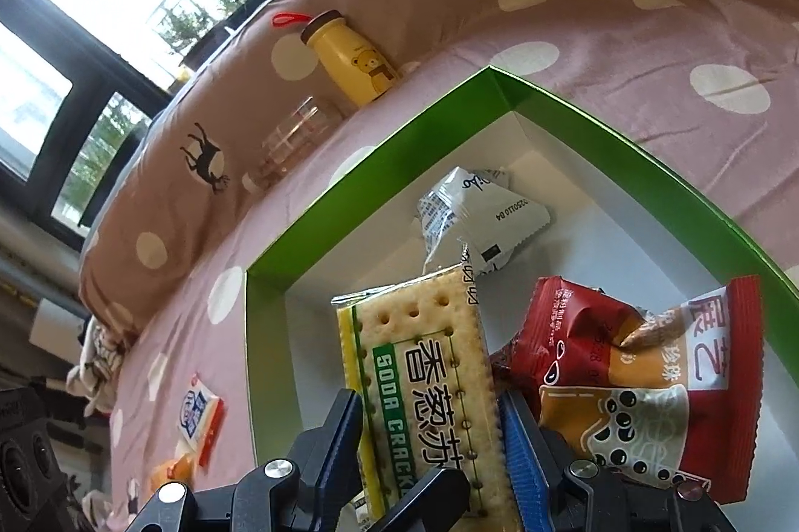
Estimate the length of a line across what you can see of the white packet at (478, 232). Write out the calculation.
Physical size ≈ 5.6 cm
Edge pixels: (434, 186), (507, 262)
Apparent size = √((507 − 434)² + (262 − 186)²) = 105 px
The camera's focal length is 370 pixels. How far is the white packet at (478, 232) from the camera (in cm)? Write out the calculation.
Depth = focal length × physical size / apparent size = 370 × 5.6 / 105 = 19.7 cm
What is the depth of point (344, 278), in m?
0.262
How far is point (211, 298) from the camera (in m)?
0.406
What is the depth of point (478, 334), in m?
0.115
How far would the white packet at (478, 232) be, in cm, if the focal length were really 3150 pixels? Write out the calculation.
Depth = focal length × physical size / apparent size = 3150 × 5.6 / 105 = 168.0 cm
